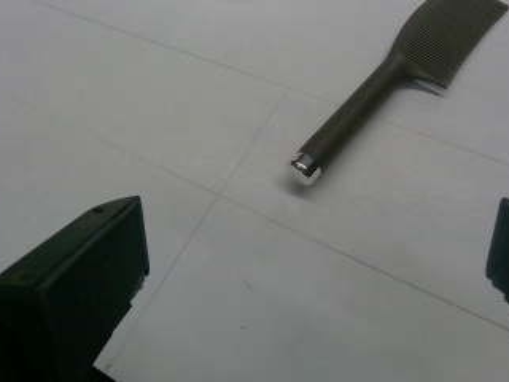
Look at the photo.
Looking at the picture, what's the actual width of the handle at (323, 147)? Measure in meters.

0.017 m

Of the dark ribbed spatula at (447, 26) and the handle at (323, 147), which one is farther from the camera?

the dark ribbed spatula

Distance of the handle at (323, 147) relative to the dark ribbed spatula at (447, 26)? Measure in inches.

5.7 in

